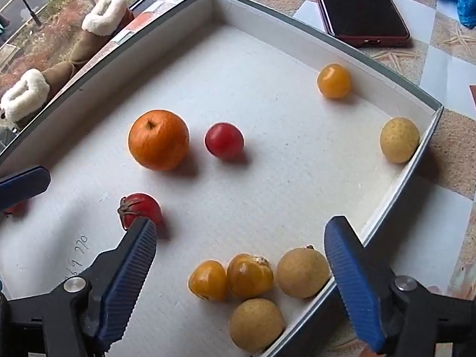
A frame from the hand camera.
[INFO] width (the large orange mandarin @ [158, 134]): 3.7 cm
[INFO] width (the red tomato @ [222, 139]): 2.4 cm
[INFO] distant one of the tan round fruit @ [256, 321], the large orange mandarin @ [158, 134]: the large orange mandarin
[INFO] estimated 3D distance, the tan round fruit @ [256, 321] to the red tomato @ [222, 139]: 10.3 cm
